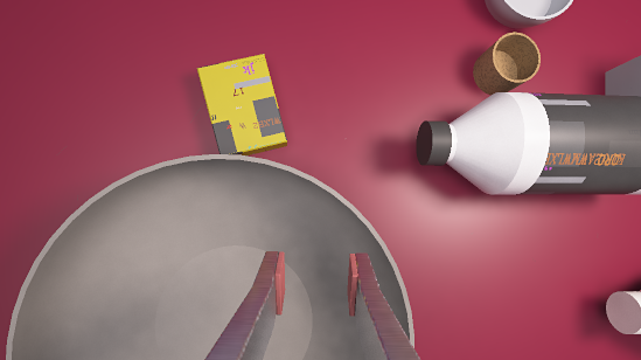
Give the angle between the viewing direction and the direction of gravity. 10 degrees.
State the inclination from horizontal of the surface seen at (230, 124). 0 degrees.
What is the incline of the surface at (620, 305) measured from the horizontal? 90 degrees.
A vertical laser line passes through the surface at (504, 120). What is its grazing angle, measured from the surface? 52 degrees.
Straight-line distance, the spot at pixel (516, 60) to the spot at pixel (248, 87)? 8.2 in.
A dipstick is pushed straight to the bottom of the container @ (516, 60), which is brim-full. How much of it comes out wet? 1.0 in.
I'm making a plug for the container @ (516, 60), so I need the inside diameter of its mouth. 1.3 in.
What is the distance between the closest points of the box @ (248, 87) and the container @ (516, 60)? 6.2 in.
